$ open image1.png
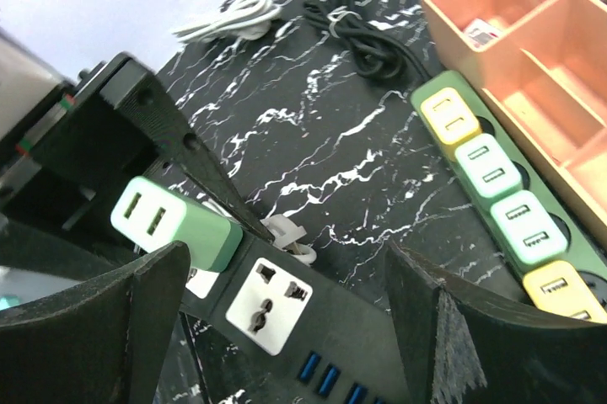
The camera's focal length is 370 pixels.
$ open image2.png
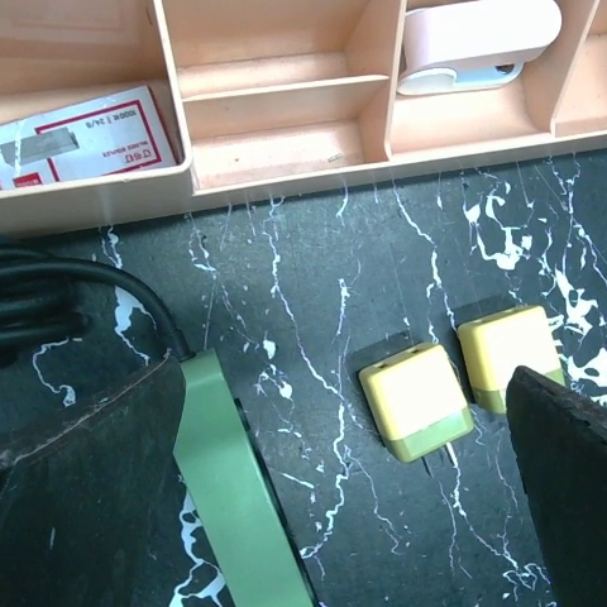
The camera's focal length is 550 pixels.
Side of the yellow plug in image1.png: right.
